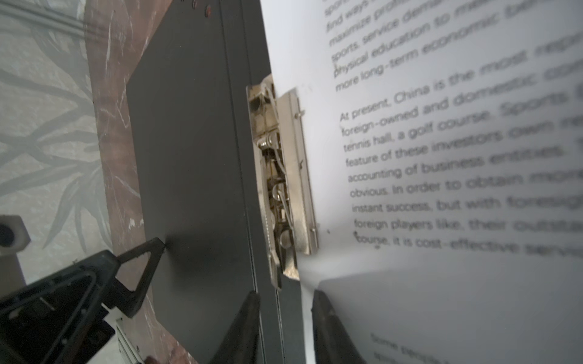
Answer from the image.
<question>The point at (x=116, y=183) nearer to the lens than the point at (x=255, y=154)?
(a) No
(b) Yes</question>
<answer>(a)</answer>
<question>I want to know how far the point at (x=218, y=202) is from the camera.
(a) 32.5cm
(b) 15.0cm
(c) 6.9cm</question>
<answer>(b)</answer>
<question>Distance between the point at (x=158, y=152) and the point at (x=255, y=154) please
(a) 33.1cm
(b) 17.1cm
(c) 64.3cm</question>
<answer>(b)</answer>
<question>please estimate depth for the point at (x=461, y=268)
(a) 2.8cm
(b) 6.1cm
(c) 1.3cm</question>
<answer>(b)</answer>
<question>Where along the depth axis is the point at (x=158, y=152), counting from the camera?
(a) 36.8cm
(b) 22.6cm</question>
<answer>(b)</answer>
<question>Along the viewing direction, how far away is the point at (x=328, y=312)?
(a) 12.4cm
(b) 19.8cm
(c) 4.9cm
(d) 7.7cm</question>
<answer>(d)</answer>
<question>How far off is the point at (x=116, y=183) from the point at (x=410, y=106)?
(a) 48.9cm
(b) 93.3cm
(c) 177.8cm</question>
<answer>(a)</answer>
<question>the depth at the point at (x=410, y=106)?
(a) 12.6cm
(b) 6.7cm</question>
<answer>(b)</answer>
